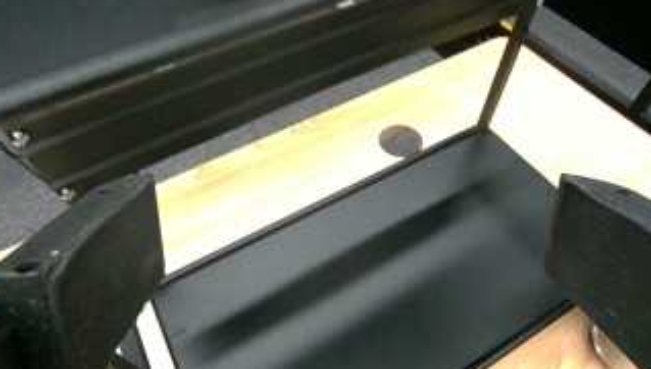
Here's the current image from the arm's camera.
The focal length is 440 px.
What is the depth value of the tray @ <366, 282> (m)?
0.375 m from the camera.
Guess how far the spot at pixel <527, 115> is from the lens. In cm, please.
49.6 cm from the camera.
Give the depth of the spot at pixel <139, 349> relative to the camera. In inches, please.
Around 13.7 in.
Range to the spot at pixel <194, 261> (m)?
I'd estimate 0.380 m.
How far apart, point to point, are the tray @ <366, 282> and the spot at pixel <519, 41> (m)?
Estimated: 0.243 m.
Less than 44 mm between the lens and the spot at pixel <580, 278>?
No
